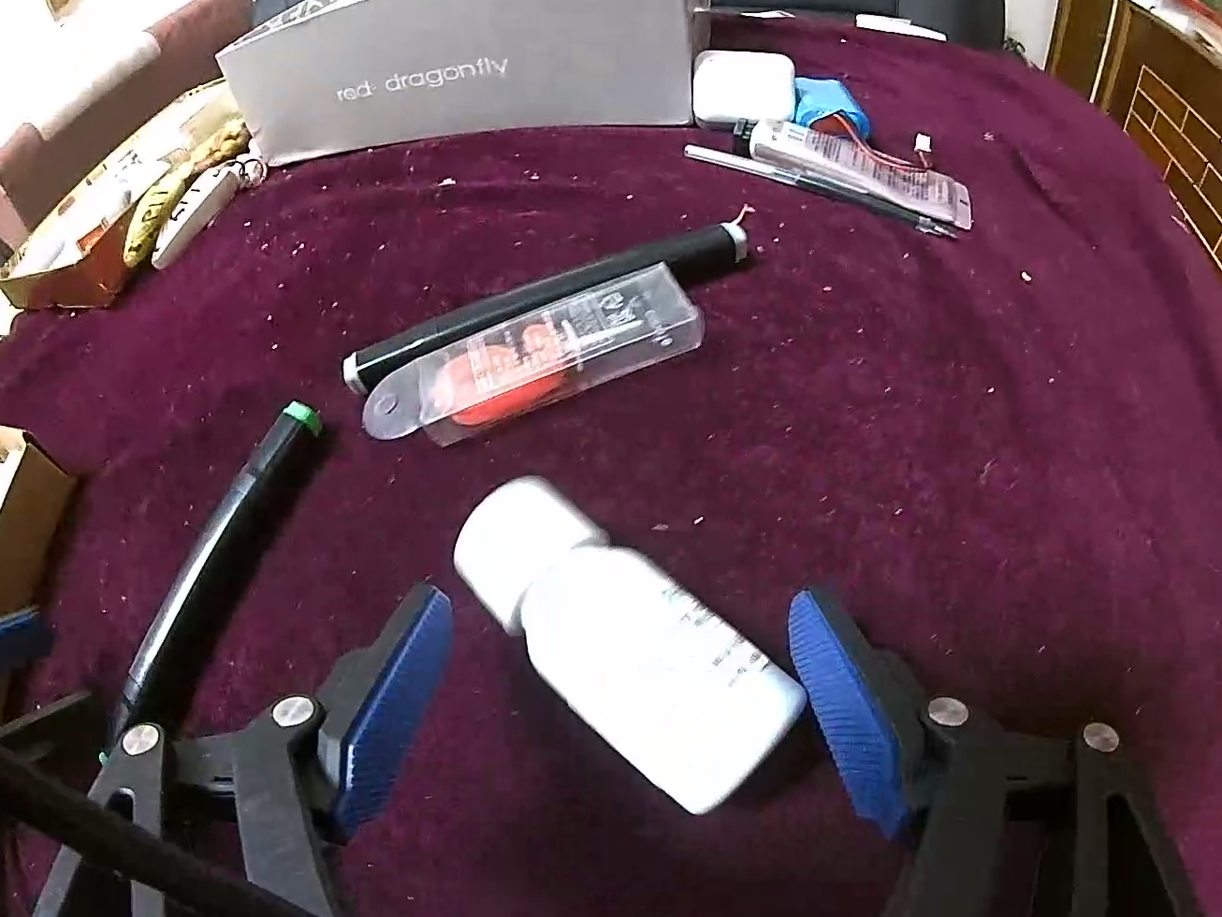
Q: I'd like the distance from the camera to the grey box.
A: The camera is 215mm from the grey box.
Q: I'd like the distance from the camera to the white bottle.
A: The camera is 96mm from the white bottle.
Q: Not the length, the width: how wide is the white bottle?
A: I'd put it at 31mm.
